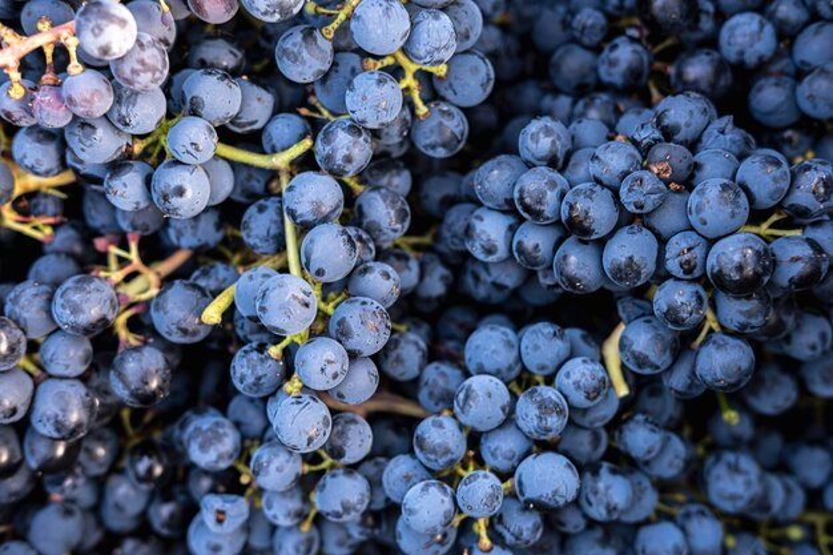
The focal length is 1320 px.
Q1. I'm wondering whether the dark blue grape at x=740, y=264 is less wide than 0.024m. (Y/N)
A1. Y

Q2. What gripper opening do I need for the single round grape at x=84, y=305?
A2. Roughly 1.4cm

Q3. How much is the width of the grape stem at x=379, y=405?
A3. Roughly 0.5cm

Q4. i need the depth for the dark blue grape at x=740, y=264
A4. Roughly 26.4cm

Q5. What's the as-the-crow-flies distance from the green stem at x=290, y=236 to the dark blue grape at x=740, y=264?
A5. Roughly 9.3cm

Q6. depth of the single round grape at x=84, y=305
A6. Roughly 28.0cm

